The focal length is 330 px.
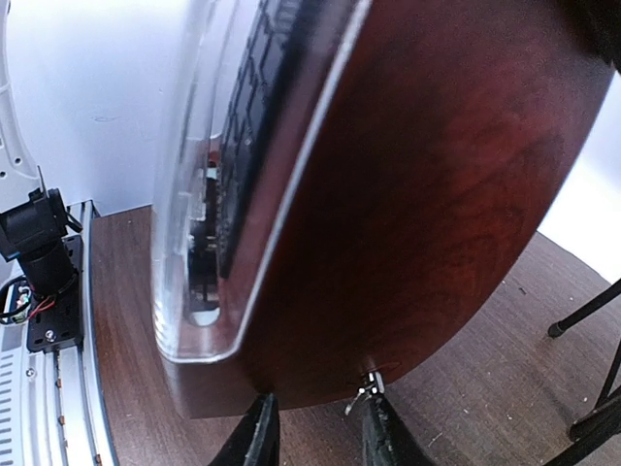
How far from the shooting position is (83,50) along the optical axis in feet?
1.183

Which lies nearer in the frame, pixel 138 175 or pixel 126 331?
pixel 126 331

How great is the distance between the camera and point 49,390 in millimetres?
213

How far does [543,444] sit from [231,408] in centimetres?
30.1

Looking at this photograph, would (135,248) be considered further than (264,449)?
Yes

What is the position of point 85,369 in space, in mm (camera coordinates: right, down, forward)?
(-221, 133, 245)

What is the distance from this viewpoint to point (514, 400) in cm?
25.5

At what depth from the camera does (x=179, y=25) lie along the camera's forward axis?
41.5cm

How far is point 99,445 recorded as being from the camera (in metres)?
0.190

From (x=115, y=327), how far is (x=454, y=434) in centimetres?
34.5

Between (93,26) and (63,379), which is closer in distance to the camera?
(63,379)

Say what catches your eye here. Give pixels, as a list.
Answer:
- small metal winding key [369, 387]
- clear cover [199, 194]

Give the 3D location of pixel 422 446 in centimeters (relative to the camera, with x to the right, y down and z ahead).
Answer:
(8.9, 17.9, 22.4)

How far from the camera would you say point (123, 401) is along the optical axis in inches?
9.03

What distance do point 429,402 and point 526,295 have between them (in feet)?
0.768

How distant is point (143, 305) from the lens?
1.065ft

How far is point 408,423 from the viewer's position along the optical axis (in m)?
0.242

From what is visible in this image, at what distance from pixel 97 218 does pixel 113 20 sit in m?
0.312
